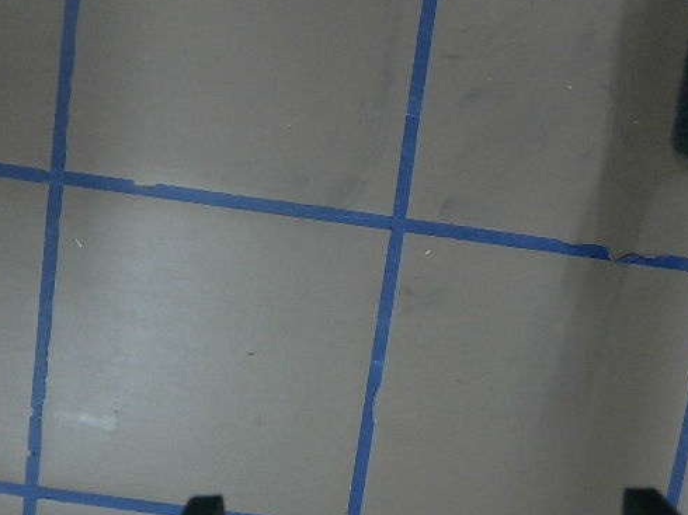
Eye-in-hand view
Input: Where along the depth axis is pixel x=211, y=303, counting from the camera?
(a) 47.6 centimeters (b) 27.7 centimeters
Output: a
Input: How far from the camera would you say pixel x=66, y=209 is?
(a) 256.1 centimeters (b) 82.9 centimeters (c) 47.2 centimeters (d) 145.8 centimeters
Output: c
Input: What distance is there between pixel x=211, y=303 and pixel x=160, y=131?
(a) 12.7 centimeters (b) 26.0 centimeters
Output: a
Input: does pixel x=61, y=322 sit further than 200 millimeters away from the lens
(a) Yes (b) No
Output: a
